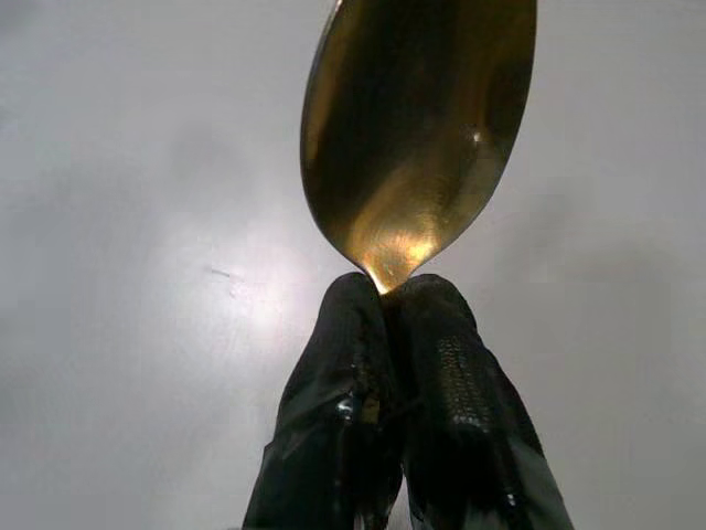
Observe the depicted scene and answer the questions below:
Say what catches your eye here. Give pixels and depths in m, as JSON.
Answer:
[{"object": "gold spoon", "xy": [419, 122], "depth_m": 0.095}]

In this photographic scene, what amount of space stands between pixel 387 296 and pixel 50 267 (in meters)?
0.183

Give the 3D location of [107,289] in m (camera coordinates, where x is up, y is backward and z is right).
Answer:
(-0.015, -0.204, -0.111)

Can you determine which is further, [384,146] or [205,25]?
[205,25]

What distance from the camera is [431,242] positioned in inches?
4.25

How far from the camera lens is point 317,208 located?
95mm

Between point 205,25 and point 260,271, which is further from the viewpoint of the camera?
point 205,25

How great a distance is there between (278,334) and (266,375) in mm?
20

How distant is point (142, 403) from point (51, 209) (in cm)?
11.1

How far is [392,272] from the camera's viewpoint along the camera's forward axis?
0.103 metres

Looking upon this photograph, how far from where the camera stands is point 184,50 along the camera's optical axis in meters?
0.288

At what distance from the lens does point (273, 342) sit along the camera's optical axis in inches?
7.99

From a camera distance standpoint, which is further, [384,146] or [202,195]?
[202,195]

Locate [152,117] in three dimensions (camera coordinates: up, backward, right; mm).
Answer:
(81, -257, -114)

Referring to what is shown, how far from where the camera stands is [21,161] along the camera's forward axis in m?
0.231

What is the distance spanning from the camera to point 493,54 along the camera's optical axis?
0.092 meters

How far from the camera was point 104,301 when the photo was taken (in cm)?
20.1
